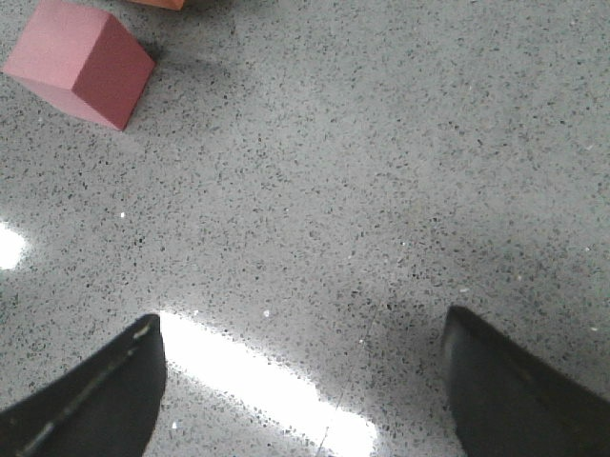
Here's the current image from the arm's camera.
Q: distance between pixel (221,45) and pixel (307,81)?
Options: 8 cm | 4 cm | 15 cm
Answer: 8 cm
Q: distance between pixel (369,243) and pixel (169,381)?
Options: 7 cm | 15 cm
Answer: 15 cm
Q: distance between pixel (376,180) and pixel (526,286)?
Options: 6 cm | 11 cm
Answer: 11 cm
Tell me the distance from the camera to pixel (376,180).
Options: 30 cm | 21 cm | 14 cm | 45 cm
Answer: 30 cm
